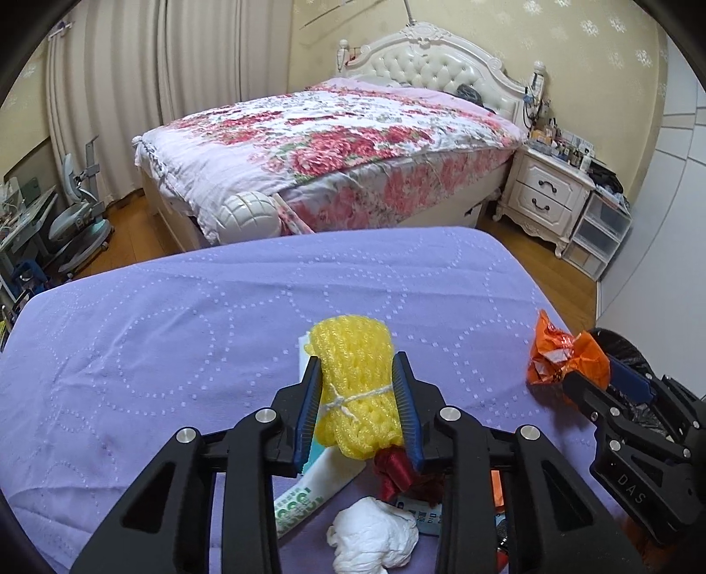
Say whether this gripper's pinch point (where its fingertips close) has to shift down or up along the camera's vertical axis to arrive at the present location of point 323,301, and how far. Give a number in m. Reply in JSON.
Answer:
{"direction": "up", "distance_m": 0.031}

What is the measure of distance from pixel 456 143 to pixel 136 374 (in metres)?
0.97

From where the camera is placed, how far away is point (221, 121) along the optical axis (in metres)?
0.78

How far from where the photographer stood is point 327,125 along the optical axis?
0.64m

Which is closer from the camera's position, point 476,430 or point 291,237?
point 476,430

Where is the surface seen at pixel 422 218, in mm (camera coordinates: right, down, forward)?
(202, -243, 798)

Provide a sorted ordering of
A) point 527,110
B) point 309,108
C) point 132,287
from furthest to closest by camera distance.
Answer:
point 527,110, point 309,108, point 132,287

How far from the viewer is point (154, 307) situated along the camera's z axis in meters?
0.20

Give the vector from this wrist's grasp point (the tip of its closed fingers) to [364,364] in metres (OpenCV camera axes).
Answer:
(0.004, -0.004, -0.010)

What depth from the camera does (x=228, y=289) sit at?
21.8 cm

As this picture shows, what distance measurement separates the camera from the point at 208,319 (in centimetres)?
19.7

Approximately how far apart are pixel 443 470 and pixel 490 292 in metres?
0.20

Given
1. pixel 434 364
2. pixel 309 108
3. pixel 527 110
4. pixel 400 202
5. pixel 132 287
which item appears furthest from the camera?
pixel 527 110

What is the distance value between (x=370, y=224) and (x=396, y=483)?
0.56m

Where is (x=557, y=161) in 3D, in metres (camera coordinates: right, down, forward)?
(1.194, -0.802, 1.124)

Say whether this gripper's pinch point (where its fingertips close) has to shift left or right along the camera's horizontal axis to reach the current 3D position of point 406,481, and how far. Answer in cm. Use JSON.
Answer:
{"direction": "right", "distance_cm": 2.1}

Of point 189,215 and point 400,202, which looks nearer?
point 189,215

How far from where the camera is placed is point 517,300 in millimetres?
226

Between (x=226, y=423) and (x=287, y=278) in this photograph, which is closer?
(x=226, y=423)

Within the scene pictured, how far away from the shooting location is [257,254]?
0.25 metres

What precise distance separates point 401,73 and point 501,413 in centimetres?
243.2

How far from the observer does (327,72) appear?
211.1cm

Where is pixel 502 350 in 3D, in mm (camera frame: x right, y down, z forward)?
(114, 42, 189)

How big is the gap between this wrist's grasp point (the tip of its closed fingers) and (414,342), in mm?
76

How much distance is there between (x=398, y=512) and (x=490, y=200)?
168.8 centimetres

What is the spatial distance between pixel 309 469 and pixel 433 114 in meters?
1.38

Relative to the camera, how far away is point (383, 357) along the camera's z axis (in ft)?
0.41
